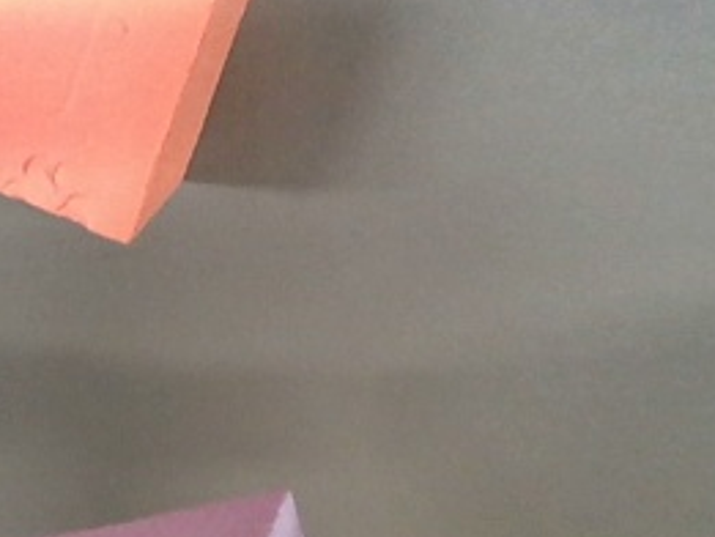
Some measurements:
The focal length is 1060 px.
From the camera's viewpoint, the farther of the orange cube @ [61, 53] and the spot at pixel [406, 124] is the spot at pixel [406, 124].
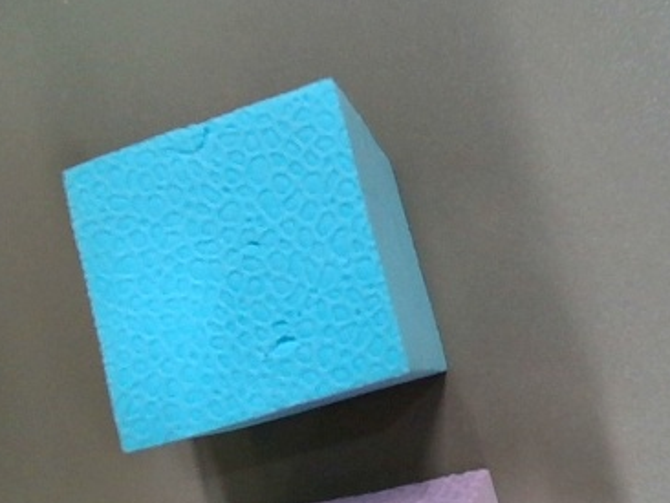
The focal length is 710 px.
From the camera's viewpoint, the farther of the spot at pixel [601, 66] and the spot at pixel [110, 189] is the spot at pixel [601, 66].
